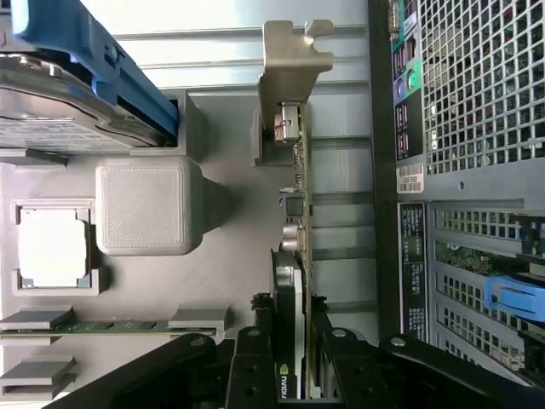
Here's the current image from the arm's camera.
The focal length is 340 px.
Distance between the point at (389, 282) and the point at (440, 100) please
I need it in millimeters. 122 millimeters
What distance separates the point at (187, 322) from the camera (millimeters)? 214 millimeters
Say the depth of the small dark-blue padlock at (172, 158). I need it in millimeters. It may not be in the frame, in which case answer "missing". missing
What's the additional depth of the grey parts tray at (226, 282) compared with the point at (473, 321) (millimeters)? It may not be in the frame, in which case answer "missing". 66 millimeters
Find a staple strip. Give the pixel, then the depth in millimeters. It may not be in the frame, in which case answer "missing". missing
